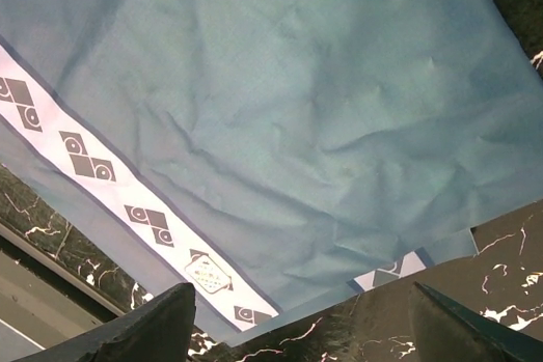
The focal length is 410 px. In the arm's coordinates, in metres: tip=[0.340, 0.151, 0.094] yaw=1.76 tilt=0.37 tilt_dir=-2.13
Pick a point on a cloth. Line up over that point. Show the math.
Cloth: pixel (262, 142)
Spot straight below the gripper: (344, 183)
Error right in the image ≈ -0.045 m
Error up in the image ≈ 0.018 m
Image right, in the arm's axes = (cos(yaw), sin(yaw)) = (cos(1.76), sin(1.76)) = (-0.188, 0.982)
Image up, in the arm's axes = (-sin(yaw), cos(yaw)) = (-0.982, -0.188)
Move = error right · image right + error up · image up = -0.045 · (-0.188, 0.982) + 0.018 · (-0.982, -0.188) = (-0.009, -0.048) m
New position = tip + move = (0.340, 0.151) + (-0.009, -0.048) = (0.331, 0.103) m
Distance to move = √((-0.009)² + (-0.048)²) = 0.049 m
Lined up already (within 0.02 m)? 0.049 ≥ 0.02, so no
